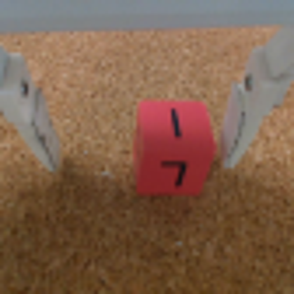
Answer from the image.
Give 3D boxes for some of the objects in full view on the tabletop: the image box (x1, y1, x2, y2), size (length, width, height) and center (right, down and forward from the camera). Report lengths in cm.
red cube: [133, 102, 217, 196], [3.5, 3.4, 3.7], [1.1, 0.2, 18.7] cm

